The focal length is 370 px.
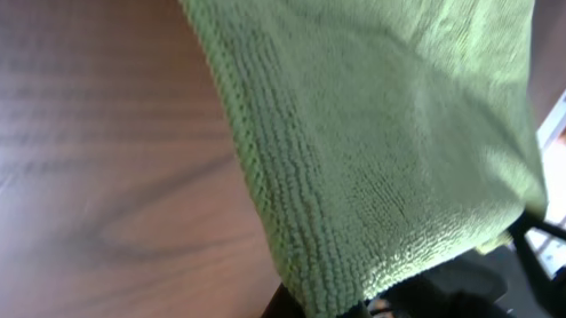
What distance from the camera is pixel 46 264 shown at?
15.2cm

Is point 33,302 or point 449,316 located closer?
point 33,302

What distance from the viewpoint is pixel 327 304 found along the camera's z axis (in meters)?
0.072

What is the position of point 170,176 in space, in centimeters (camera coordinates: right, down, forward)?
(-4.9, 0.8, 16.7)

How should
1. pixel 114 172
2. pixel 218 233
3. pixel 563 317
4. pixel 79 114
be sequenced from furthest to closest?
pixel 563 317 > pixel 218 233 > pixel 114 172 > pixel 79 114

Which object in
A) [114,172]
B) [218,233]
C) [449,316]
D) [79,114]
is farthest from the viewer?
[449,316]

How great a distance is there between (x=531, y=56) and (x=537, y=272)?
296 mm

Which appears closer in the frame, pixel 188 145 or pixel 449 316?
pixel 188 145

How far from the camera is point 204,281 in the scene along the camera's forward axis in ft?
0.770

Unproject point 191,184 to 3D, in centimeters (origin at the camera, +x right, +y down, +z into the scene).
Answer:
(-4.2, 1.2, 17.8)

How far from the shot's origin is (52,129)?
12.3 centimetres

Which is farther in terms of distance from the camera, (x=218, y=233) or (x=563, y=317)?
(x=563, y=317)

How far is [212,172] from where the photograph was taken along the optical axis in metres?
0.182

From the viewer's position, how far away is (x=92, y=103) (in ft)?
0.415

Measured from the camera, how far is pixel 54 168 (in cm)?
13.1

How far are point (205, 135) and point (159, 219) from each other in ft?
0.152

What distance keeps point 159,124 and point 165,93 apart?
0.013 m

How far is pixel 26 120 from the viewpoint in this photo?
0.384 feet

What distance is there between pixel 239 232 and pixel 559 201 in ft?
11.416

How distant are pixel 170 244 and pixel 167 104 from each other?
0.081 metres

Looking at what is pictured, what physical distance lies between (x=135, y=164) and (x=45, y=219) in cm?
3.6

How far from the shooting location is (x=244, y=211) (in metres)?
0.218

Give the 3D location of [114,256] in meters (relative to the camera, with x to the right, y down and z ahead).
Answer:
(-0.075, 0.044, 0.174)
